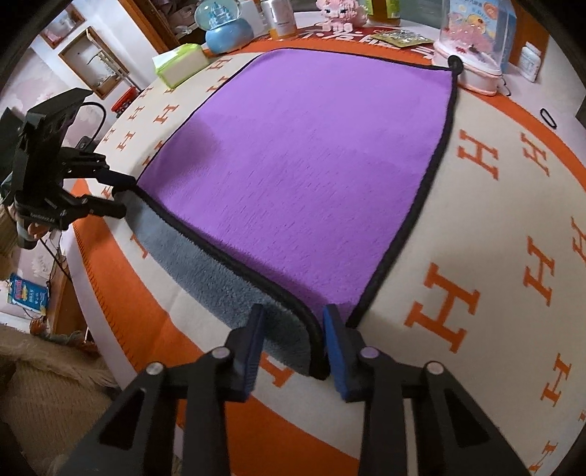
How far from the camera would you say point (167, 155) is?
22.4cm
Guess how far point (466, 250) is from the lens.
12.4cm
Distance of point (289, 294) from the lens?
12.5cm
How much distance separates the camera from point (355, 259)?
13.9cm
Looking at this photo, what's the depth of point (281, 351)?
12.0cm
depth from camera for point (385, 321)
12.6cm
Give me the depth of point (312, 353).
11.1cm
